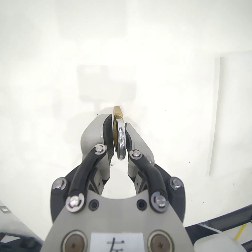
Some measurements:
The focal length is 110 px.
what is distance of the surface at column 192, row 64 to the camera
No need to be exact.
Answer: roughly 5 inches
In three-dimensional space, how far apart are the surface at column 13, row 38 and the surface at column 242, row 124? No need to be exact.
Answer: roughly 12 inches
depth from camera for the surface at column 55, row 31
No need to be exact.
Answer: roughly 4 inches
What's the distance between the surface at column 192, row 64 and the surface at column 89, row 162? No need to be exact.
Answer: roughly 6 inches
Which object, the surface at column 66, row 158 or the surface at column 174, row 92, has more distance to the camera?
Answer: the surface at column 66, row 158
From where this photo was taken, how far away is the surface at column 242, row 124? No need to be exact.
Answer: roughly 7 inches
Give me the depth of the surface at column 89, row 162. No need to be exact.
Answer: roughly 3 inches
